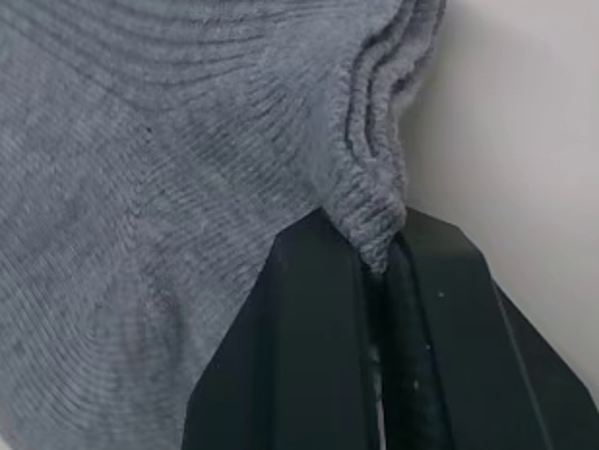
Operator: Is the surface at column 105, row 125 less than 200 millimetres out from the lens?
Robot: yes
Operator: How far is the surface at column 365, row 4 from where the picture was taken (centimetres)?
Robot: 10.0
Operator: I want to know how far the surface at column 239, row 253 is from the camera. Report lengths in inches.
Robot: 4.1
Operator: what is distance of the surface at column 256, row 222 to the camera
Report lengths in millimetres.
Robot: 103
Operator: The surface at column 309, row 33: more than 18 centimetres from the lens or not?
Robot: no
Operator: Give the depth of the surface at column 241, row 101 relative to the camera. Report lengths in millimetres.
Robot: 106
